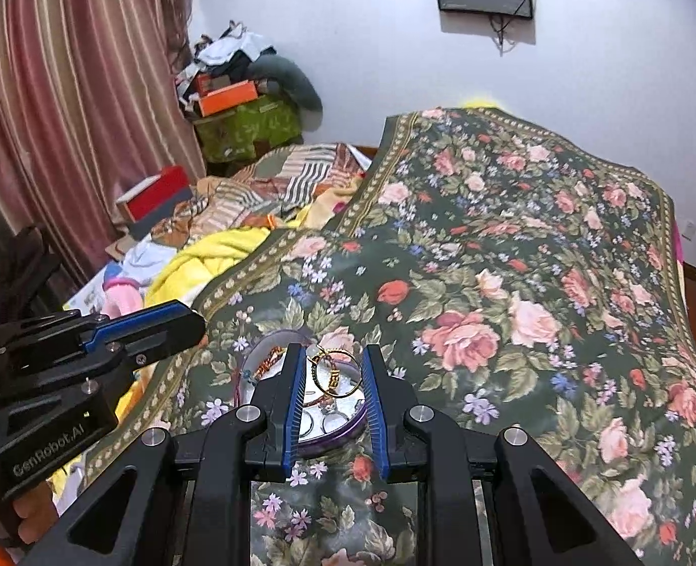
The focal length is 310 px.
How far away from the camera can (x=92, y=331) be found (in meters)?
0.111

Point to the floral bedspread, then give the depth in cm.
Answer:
[514,273], 30.0 cm

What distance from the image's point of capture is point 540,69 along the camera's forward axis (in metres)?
0.877

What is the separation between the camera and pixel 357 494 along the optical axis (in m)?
0.179

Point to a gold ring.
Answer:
(335, 373)

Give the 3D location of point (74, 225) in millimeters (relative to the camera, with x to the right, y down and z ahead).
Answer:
(-1348, -283, 1074)

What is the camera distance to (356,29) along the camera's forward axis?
1120 millimetres

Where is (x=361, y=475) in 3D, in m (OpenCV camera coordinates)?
(0.011, 0.136, 0.189)

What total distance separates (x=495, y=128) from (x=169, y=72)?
1676 millimetres

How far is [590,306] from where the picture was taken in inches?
11.59

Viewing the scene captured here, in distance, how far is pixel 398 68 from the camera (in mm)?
1192

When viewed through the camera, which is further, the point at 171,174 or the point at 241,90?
the point at 241,90

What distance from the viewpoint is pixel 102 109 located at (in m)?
1.040

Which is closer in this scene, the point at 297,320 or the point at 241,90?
the point at 297,320

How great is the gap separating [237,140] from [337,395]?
1.496 m

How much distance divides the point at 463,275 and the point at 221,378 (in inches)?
9.50

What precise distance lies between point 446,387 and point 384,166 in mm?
468

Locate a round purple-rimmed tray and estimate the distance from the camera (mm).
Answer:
(356, 423), 198 mm

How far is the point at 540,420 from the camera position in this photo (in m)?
0.182

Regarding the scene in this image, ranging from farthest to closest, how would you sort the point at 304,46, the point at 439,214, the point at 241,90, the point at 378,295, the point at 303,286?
the point at 304,46, the point at 241,90, the point at 439,214, the point at 303,286, the point at 378,295
